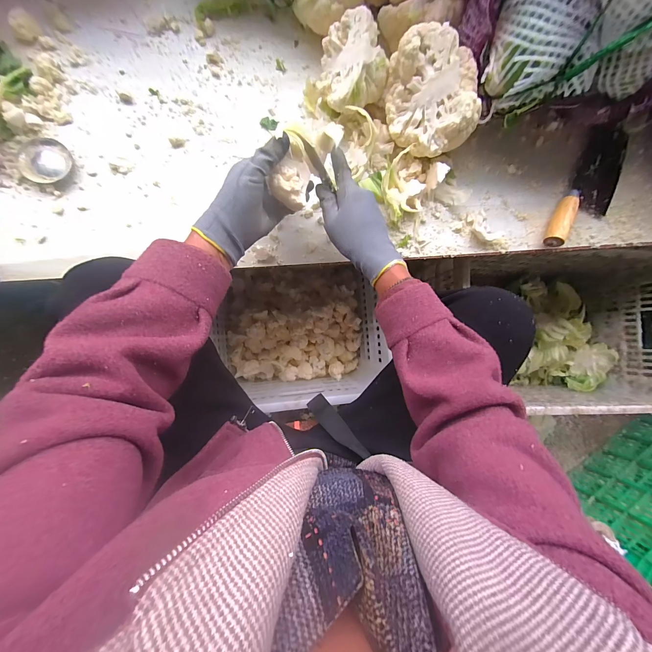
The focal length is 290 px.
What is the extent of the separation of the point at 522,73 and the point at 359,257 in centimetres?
33.7

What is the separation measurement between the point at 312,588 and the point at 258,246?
389 millimetres

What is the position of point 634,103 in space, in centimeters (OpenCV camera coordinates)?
(45.8, -33.0, 42.7)

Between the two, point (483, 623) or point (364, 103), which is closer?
point (483, 623)

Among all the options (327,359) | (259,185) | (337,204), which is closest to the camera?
(259,185)

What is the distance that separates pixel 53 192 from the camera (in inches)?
15.71

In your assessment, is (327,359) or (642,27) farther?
(327,359)

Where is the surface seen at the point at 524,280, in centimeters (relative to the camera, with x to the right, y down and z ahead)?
(57.0, -13.1, 82.5)

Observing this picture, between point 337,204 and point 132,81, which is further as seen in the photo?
point 132,81

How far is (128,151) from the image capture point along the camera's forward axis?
419 mm

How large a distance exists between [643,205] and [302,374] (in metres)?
0.734

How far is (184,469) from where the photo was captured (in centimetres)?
35.0

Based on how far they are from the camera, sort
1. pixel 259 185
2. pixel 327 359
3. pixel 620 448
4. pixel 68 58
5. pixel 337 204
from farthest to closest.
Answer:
1. pixel 620 448
2. pixel 327 359
3. pixel 68 58
4. pixel 337 204
5. pixel 259 185

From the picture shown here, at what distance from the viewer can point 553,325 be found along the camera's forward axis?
0.780 metres

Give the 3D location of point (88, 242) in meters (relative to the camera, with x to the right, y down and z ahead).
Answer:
(-0.335, -0.118, 0.405)

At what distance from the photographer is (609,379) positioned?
0.754 m

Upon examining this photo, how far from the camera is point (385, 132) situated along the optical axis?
1.457 ft

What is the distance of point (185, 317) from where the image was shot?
0.283 metres

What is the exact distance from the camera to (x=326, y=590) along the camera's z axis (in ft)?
0.471

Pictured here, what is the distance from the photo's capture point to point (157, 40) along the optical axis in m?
0.427

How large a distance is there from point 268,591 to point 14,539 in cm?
12.4

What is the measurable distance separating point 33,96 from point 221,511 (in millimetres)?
584

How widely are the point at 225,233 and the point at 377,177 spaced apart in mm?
282
